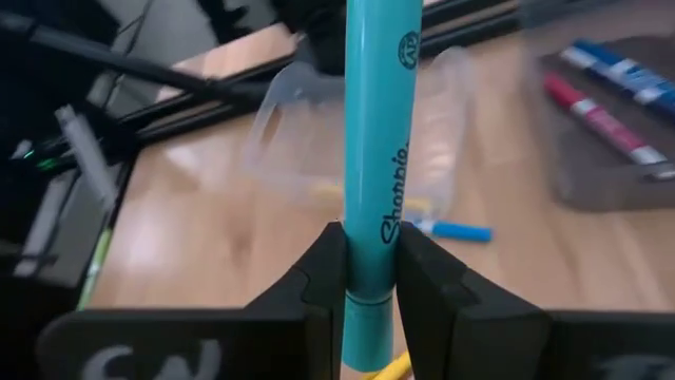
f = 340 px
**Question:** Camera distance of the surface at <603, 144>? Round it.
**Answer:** Somewhere near 29 centimetres.

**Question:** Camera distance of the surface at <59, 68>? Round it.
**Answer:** Somewhere near 42 centimetres.

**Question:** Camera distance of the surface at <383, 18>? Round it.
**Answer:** Somewhere near 8 centimetres.

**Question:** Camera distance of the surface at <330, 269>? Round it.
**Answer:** Somewhere near 7 centimetres.

